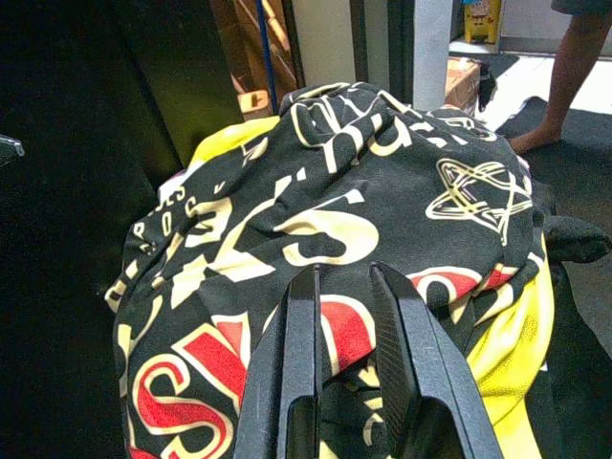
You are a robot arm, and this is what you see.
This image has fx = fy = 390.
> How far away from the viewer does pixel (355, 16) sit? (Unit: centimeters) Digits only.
86.1
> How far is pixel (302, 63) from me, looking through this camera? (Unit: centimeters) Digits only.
107.0
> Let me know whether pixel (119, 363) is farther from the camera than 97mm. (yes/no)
yes
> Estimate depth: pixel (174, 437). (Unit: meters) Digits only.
0.195
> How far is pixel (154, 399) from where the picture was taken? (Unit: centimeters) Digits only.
19.7
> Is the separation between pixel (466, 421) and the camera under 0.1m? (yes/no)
yes
